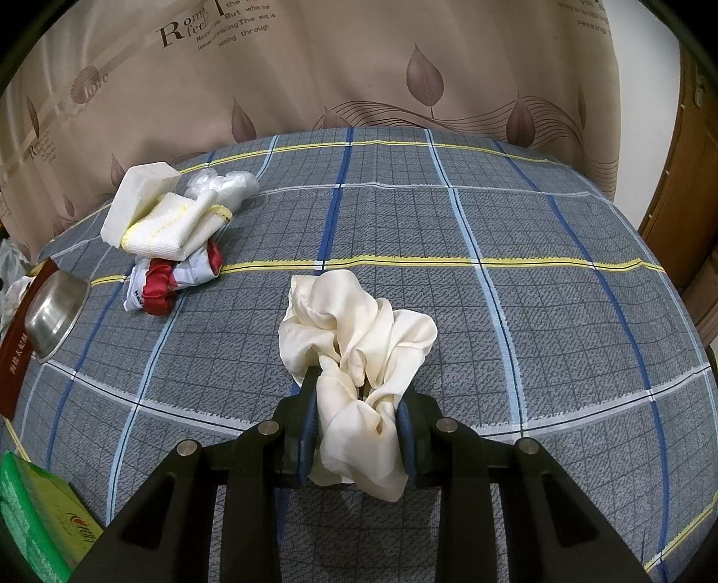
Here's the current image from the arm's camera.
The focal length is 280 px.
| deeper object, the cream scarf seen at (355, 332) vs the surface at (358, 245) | The surface at (358, 245) |
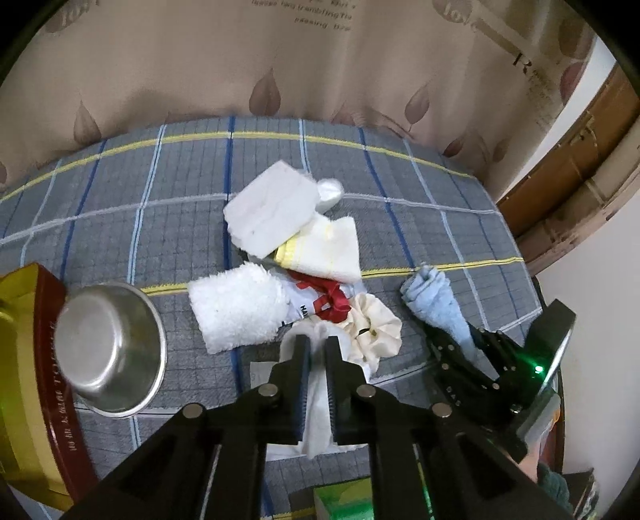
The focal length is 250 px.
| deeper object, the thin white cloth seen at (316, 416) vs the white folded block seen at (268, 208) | The white folded block |
